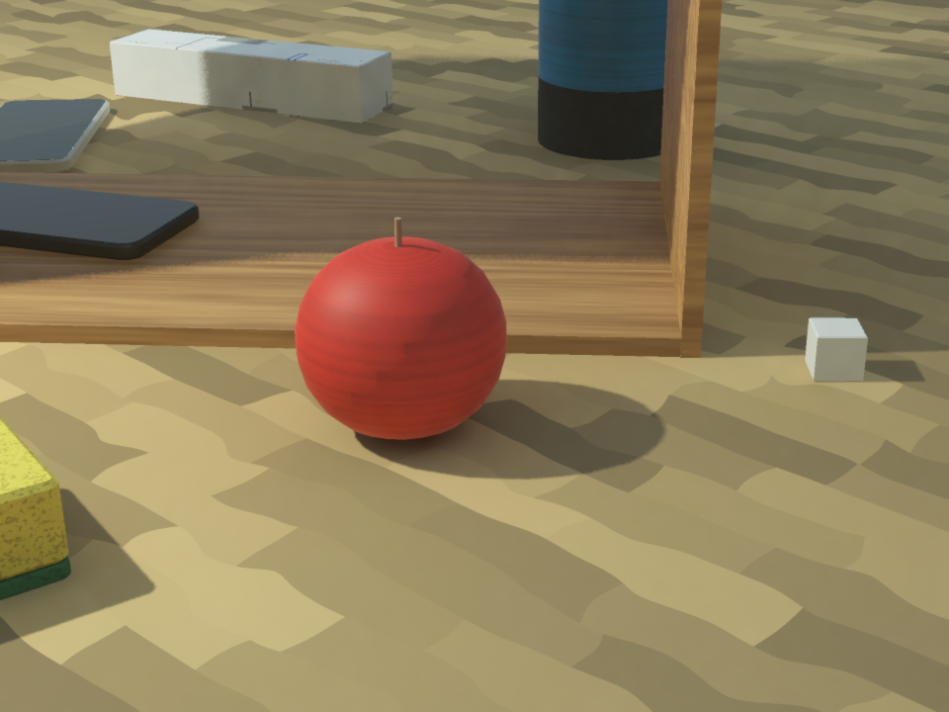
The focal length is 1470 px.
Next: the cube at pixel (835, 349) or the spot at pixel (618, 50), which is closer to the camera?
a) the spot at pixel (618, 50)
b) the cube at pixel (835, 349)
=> b
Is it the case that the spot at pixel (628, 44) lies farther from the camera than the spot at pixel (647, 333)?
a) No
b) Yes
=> b
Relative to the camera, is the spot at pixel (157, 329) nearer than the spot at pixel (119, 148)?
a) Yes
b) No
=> a
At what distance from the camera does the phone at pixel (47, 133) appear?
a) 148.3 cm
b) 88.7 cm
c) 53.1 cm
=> b
